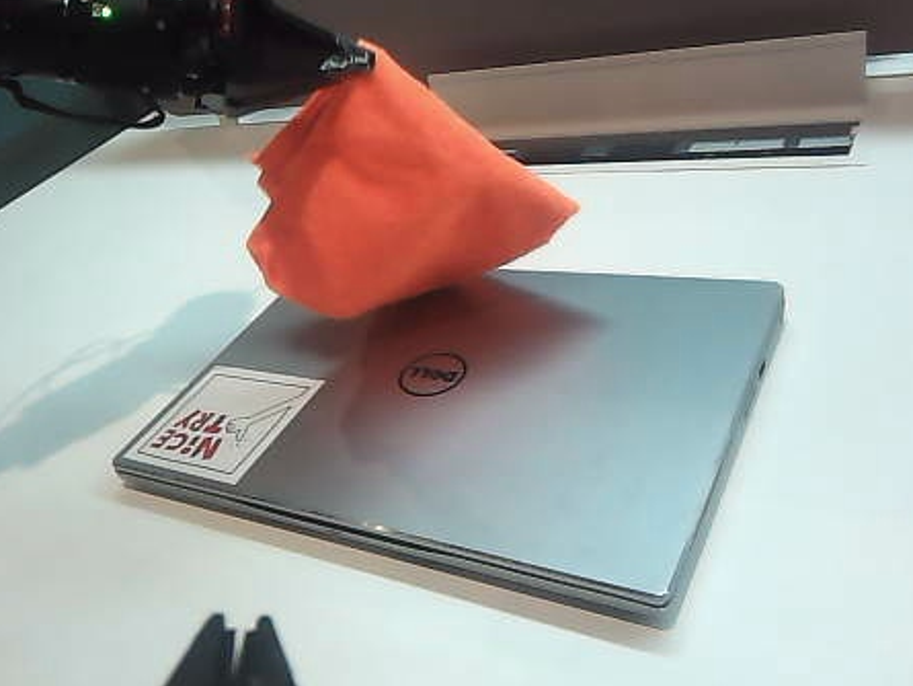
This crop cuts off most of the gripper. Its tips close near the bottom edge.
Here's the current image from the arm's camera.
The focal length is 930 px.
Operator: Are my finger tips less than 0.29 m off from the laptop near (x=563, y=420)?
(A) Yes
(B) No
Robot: B
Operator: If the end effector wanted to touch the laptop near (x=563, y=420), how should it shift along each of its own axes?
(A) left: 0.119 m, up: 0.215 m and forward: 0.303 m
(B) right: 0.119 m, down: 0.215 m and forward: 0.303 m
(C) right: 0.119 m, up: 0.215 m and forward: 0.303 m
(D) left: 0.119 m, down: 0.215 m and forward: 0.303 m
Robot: B
